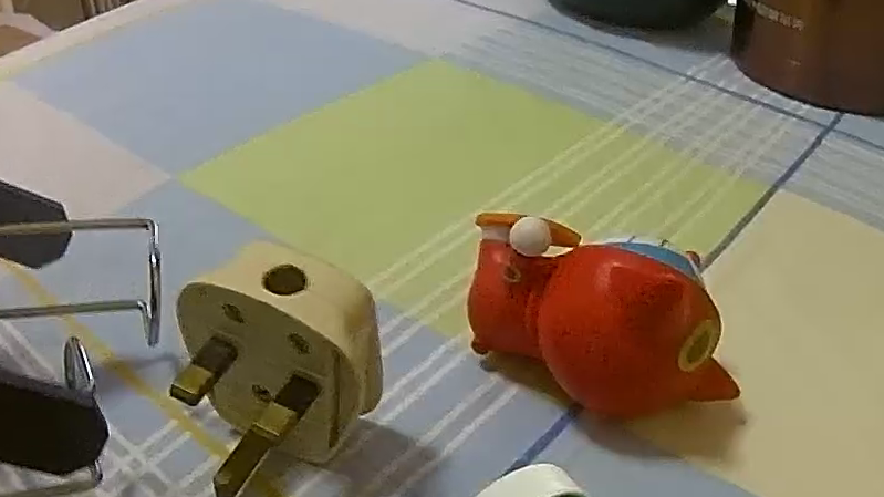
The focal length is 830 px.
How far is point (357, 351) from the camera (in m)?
0.17
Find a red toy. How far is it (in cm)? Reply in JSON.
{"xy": [623, 321], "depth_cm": 18.3}
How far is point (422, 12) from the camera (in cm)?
41.8
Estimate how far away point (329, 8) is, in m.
0.42
